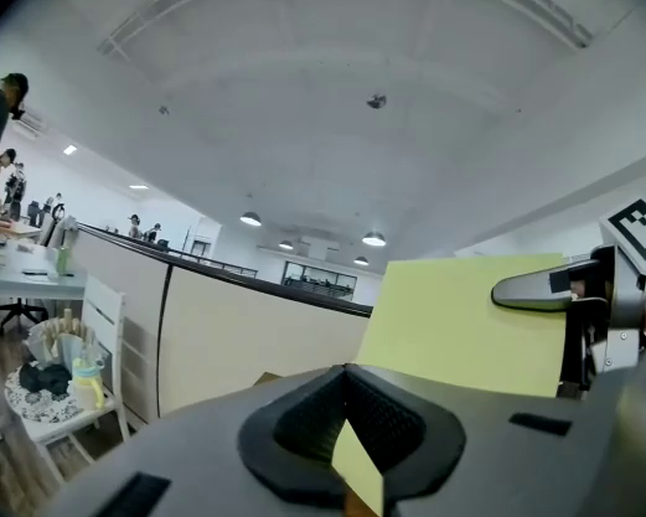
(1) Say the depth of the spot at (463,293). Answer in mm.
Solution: Roughly 183 mm from the viewpoint.
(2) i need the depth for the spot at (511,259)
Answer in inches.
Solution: 6.0 in or so.
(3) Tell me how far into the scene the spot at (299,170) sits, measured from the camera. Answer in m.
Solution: About 3.997 m from the camera.
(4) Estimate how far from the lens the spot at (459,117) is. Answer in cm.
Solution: About 178.6 cm from the camera.
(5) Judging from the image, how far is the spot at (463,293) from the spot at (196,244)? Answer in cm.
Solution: 682.1 cm
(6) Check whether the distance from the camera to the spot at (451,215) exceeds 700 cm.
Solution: No
